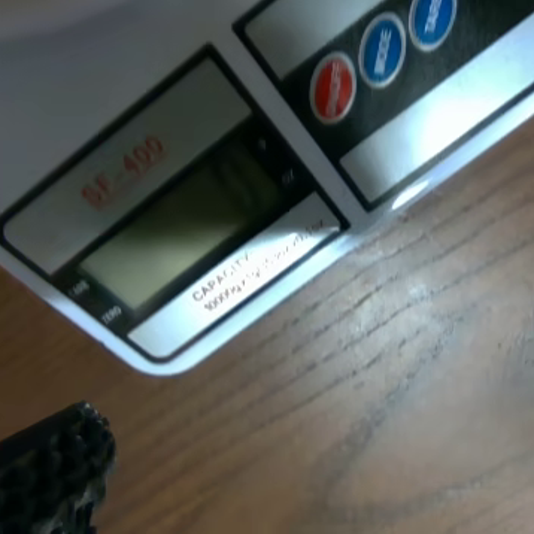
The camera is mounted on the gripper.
### The scale seen at x=166, y=151 left of the gripper? Reply YES or NO.
YES

### To have my jaws aim straight at the red button seen at x=334, y=76, which way in my camera view: up or down? Reply in plain English.
Go up to aim at the red button seen at x=334, y=76.

### In image space from the wrist cam, does the gripper go up or down toward the scale seen at x=166, y=151? Reply in plain English.
Shift up.

### If we only count the gripper's forward direction, how far is the scale seen at x=166, y=151 from the fingertips? Roughly is fine. Reply in plain English.
Looks like 42mm.

